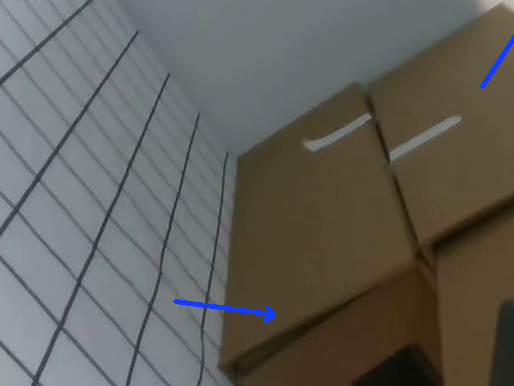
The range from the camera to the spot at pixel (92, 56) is 58.5 centimetres.
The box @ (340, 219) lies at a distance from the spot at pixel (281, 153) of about 18.4 centimetres.
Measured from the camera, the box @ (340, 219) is 54.3 centimetres away.
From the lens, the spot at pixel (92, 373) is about 36.4 centimetres away.
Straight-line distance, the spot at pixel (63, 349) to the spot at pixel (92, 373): 1.9 centimetres.
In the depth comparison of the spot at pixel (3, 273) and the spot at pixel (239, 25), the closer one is the spot at pixel (3, 273).
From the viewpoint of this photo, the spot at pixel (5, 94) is 43.5 centimetres away.
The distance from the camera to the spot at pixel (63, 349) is 35.4 centimetres.
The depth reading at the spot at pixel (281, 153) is 71.6 centimetres.
